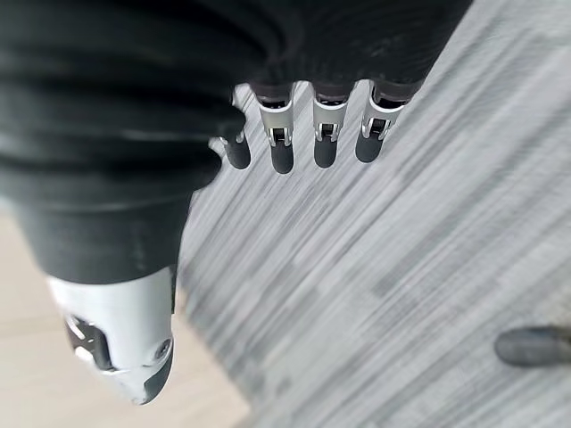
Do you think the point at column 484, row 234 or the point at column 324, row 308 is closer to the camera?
the point at column 484, row 234
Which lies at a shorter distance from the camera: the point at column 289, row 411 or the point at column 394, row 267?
the point at column 394, row 267
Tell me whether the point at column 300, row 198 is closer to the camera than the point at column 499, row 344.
no
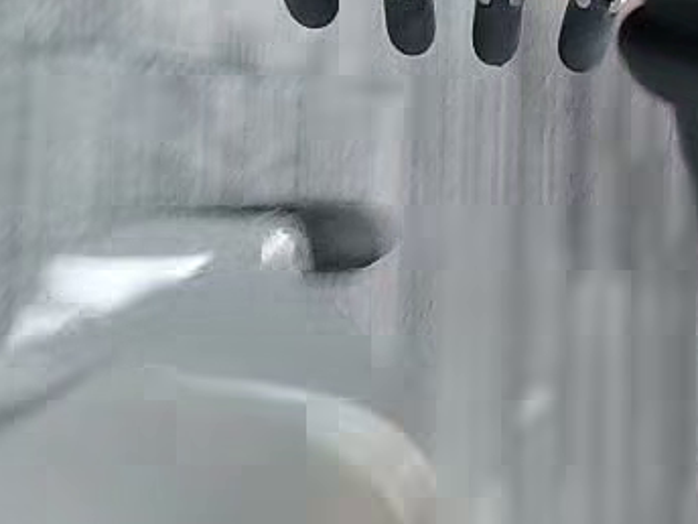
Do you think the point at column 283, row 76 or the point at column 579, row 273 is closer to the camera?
the point at column 283, row 76
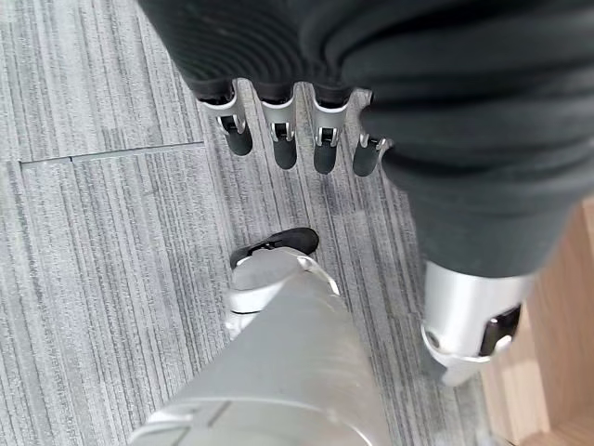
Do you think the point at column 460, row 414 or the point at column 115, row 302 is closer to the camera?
the point at column 115, row 302
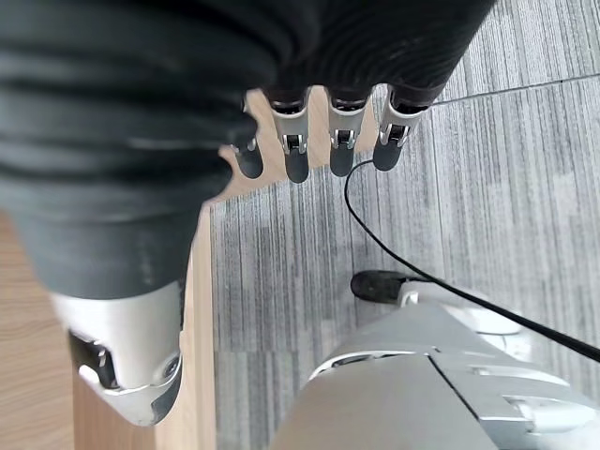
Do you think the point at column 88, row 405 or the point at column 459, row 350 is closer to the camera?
the point at column 459, row 350
